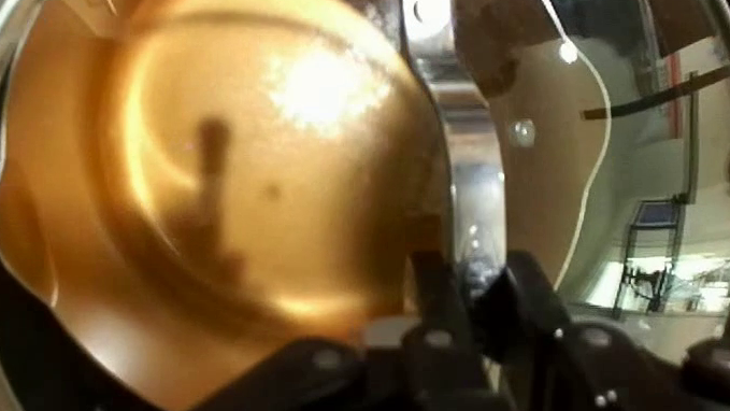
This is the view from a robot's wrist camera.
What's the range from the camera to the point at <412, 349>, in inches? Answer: Roughly 4.9 inches from the viewpoint.
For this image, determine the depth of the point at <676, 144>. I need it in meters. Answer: 0.242 meters from the camera.
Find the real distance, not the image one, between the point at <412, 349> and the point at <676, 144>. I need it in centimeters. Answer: About 15.1 centimeters, straight-line.
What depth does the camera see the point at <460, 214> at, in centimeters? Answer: It's 16.7 centimeters away.
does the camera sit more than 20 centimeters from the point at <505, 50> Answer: yes
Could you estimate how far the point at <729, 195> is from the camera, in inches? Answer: Around 9.3 inches.
